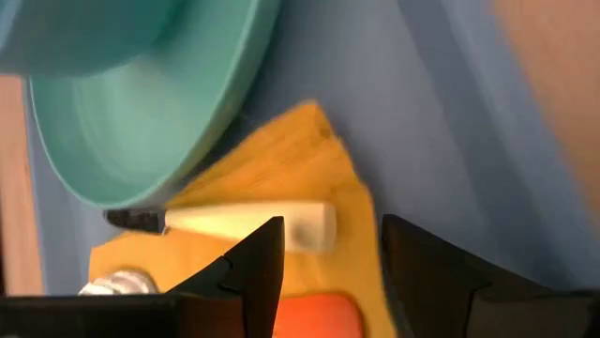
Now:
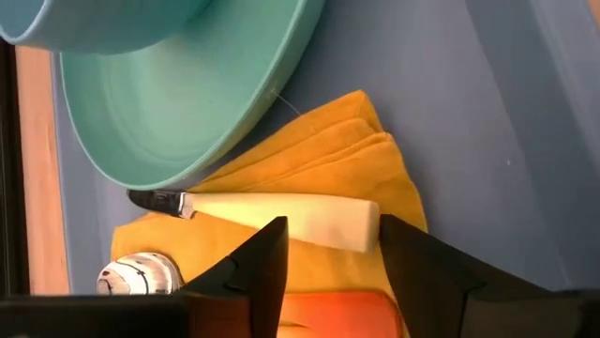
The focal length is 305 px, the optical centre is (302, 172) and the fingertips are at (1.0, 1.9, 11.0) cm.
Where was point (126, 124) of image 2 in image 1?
[98, 145]
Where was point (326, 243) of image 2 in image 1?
[292, 248]
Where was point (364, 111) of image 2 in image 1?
[316, 118]
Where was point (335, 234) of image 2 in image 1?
[298, 238]
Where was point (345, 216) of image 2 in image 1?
[306, 220]
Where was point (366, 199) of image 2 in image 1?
[323, 203]
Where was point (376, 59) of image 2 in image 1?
[325, 69]
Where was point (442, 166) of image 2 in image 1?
[390, 168]
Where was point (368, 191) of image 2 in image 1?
[325, 195]
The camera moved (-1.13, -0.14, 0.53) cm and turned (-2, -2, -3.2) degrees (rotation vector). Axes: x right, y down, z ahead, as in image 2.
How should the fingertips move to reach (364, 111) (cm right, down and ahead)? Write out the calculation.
Match in image 1: (316, 118)
Lens distortion: small
With the camera's turn undone = (316, 118) rotated by (2, 2, 3.2) degrees = (330, 108)
Parallax in x = 330 - 364 = -34 px
Pixels from centre = 330 - 302 = 28 px
Depth = (focal length * move right - pixels from centre * move ahead) / parallax = (305 * (-1.13) - 28 * 0.53) / (-34) = (-344.65 - 14.84) / (-34) = -359.49 / (-34) = 10.6 cm
Right of the camera = (x - centre x) * depth / focal length = (364 - 302) * 10.6 / 305 = 2.2 cm
Down from the camera = (y - centre y) * depth / focal length = (111 - 172) * 10.6 / 305 = -2.1 cm
From the fingertips = (right, down, depth) - fingertips = (2.2, -2.1, 10.6) - (1.0, 1.9, 11.0) = (1.2, -4.0, -0.4) cm
If I closed now, would that point be between the fingertips? no
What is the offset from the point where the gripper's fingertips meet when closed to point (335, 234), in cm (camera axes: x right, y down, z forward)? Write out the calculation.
Match in image 1: (298, 238)
Lens distortion: small
With the camera's turn undone = (298, 238) rotated by (2, 2, 3.2) degrees = (305, 227)
Parallax in x = 305 - 335 = -30 px
Pixels from centre = 305 - 302 = 3 px
Depth = (focal length * move right - pixels from centre * move ahead) / parallax = (305 * (-1.13) - 3 * 0.53) / (-30) = (-344.65 - 1.59) / (-30) = -346.24 / (-30) = 11.5 cm
Right of the camera = (x - centre x) * depth / focal length = (335 - 302) * 11.5 / 305 = 1.2 cm
Down from the camera = (y - centre y) * depth / focal length = (234 - 172) * 11.5 / 305 = 2.3 cm
From the fingertips = (right, down, depth) - fingertips = (1.2, 2.3, 11.5) - (1.0, 1.9, 11.0) = (0.2, 0.4, 0.5) cm
If I closed now, would that point be between the fingertips? yes
